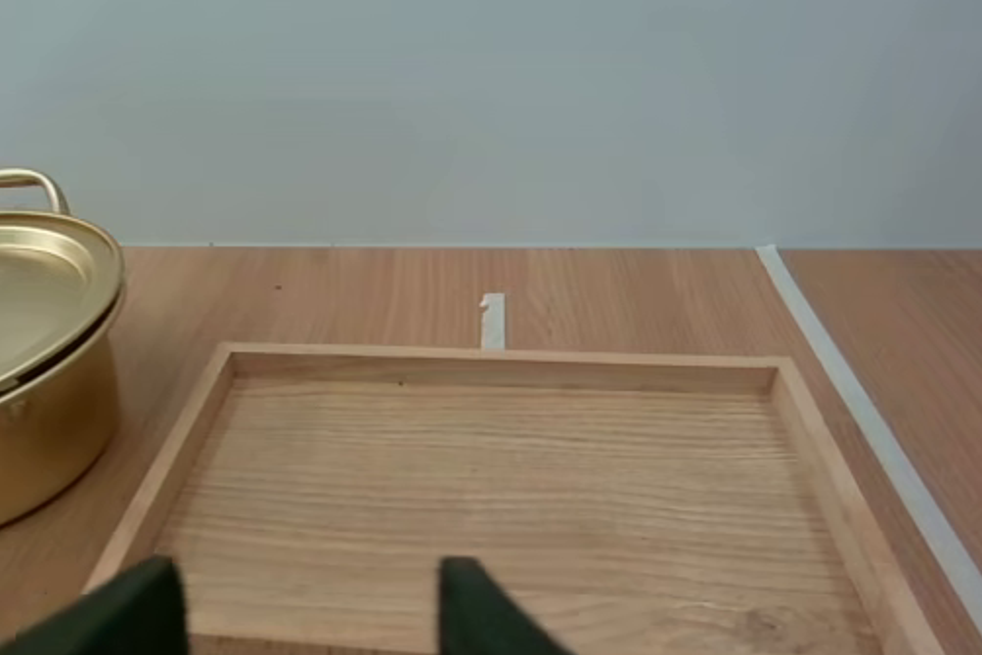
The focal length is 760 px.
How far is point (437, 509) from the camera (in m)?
0.292
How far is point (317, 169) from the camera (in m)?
0.463
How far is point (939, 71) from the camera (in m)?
0.393
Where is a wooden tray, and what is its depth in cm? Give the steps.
Pixel: (668, 503)
Edge pixels: (137, 491), (888, 551)
Size in the image = √((888 − 137)² + (551 − 491)²) = 753 px
Physical size ≈ 26.0 cm
Depth = focal length × physical size / size in the image = 760 × 26.0 / 753 = 26.2 cm
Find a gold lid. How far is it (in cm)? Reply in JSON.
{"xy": [28, 278], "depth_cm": 32.4}
